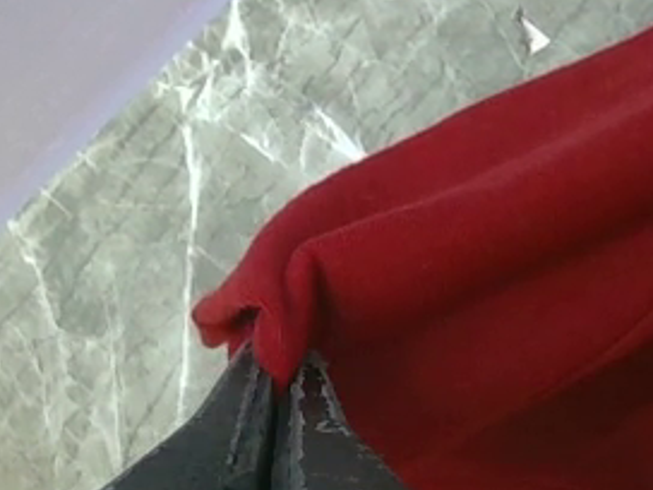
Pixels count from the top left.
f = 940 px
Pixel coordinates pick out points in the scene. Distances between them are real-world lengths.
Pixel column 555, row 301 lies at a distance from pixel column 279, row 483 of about 11.4 cm.
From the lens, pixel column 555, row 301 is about 19.5 cm away.
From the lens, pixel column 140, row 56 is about 31.7 cm away.
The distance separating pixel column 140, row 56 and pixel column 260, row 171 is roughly 6.8 cm.
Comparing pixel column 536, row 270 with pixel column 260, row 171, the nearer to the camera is pixel column 536, row 270.
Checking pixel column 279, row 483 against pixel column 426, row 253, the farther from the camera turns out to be pixel column 426, row 253.
